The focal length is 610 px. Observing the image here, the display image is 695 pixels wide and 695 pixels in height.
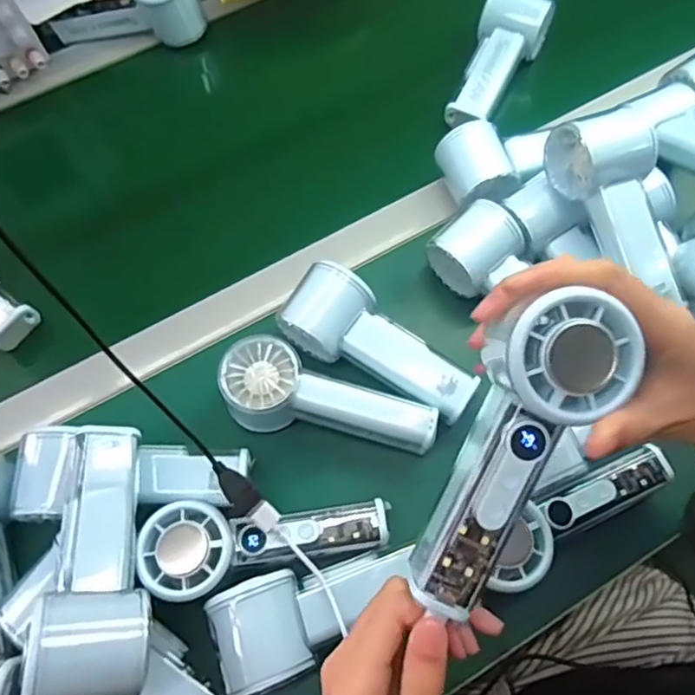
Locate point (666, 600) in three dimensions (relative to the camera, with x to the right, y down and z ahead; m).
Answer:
(0.289, 0.229, 0.548)

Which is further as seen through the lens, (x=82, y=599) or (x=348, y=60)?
(x=348, y=60)

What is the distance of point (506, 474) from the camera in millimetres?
260

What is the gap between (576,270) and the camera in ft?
0.823

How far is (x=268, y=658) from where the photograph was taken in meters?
0.369

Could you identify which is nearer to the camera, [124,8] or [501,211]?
[501,211]

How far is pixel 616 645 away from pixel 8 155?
2.553 ft

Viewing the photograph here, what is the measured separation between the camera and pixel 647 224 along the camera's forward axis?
16.67 inches

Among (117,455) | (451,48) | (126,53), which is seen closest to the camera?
(117,455)

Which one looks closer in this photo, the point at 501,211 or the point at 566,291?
the point at 566,291

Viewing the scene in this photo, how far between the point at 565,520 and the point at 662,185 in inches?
10.51

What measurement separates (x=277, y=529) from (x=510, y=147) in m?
0.365

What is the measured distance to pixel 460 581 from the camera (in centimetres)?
27.1

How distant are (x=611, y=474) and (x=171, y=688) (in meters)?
0.302

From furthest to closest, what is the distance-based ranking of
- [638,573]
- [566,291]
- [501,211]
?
1. [638,573]
2. [501,211]
3. [566,291]

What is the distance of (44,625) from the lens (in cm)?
32.2

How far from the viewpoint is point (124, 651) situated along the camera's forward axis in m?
0.331

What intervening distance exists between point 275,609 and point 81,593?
0.110 m

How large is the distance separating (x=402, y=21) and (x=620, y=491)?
68.4cm

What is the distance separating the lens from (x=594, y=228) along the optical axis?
1.425 ft

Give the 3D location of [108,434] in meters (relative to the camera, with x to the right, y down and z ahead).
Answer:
(-0.153, 0.055, 0.400)

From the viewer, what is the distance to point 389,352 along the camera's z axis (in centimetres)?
44.8

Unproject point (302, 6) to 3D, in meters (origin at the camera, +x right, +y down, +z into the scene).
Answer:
(-0.059, -0.444, 0.781)
